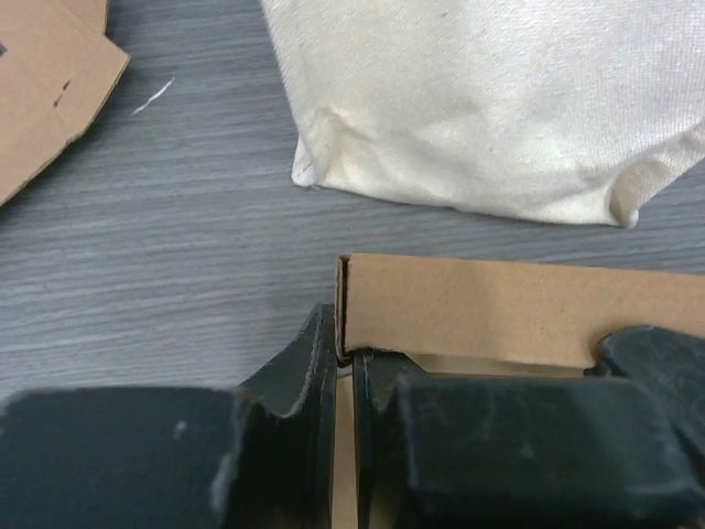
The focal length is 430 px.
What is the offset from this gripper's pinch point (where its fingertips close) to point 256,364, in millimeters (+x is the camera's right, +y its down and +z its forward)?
(-37, 22, 29)

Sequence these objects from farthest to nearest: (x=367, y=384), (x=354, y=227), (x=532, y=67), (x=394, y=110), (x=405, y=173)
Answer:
1. (x=354, y=227)
2. (x=405, y=173)
3. (x=394, y=110)
4. (x=532, y=67)
5. (x=367, y=384)

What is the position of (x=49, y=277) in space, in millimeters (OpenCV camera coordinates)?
(-133, 4, 186)

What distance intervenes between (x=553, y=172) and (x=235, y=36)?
0.159 meters

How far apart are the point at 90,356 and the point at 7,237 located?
68mm

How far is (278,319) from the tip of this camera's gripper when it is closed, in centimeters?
4.3

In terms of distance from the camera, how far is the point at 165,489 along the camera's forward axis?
3.0 centimetres

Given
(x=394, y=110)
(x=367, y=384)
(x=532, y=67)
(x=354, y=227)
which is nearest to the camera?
(x=367, y=384)

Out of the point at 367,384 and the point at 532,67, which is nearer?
the point at 367,384

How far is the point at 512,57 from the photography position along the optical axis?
0.114m

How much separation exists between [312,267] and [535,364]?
0.354 ft

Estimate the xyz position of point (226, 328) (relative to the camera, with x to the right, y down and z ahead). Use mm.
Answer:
(-53, 26, 181)

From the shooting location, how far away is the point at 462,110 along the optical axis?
131mm

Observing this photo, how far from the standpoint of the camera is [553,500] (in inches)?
1.15

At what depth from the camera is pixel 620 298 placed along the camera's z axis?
10.0 centimetres

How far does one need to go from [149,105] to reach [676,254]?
24.5cm

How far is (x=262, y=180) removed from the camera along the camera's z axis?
193 mm

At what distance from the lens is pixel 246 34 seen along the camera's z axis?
20.7cm

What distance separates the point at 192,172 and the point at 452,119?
0.391 feet

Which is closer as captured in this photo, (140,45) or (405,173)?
(405,173)

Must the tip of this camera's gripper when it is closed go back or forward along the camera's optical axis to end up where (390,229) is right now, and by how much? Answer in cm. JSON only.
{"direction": "forward", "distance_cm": 3.8}

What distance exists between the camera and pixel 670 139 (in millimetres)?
140

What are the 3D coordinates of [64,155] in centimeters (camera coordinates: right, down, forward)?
(-13.3, -5.1, 19.7)

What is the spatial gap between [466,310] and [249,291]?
0.109 m

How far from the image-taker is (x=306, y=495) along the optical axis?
0.065 metres

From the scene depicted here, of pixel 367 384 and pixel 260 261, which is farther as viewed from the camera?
pixel 260 261

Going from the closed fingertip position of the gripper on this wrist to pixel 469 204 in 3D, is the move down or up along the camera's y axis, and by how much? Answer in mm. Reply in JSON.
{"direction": "up", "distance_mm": 42}
